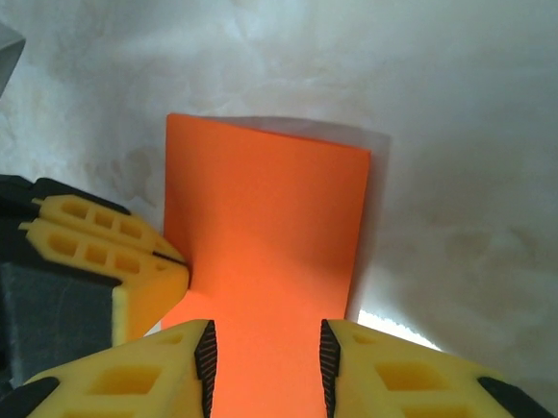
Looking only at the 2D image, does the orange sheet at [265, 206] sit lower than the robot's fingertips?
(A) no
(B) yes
A
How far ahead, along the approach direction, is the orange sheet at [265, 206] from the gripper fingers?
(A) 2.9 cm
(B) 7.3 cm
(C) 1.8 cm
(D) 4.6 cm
D
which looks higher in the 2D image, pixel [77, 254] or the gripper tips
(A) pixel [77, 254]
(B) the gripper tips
A
